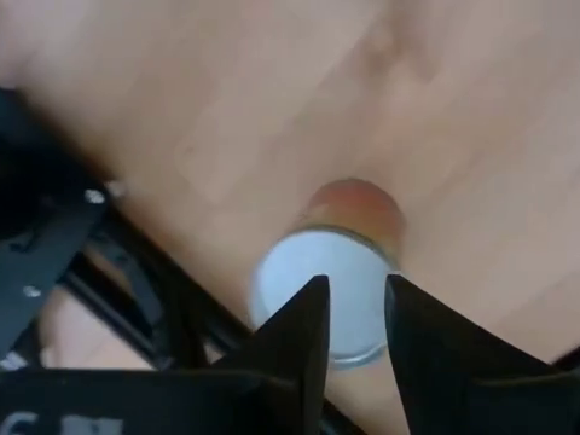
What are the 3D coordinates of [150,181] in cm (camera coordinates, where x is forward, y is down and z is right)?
(29.1, -2.6, -10.0)

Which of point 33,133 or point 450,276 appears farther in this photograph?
point 33,133

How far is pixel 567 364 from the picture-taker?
25.3 centimetres

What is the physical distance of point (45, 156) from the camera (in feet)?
0.918

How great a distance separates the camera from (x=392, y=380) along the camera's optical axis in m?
0.296

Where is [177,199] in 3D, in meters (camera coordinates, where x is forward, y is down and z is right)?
(0.290, -0.013, -0.081)

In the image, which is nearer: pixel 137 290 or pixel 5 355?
pixel 137 290

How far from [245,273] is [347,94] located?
0.148 m

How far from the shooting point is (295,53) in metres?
0.235

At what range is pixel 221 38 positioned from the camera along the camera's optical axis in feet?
0.796

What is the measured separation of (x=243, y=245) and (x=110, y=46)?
0.158 m

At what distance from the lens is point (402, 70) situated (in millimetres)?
221

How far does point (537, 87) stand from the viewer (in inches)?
8.07

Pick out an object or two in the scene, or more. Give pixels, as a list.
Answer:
- white-topped tan can (357, 300)

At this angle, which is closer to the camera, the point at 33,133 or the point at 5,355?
the point at 33,133

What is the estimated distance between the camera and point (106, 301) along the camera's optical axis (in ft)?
1.066

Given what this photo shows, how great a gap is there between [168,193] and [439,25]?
0.207 m

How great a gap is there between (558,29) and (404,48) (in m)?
0.079
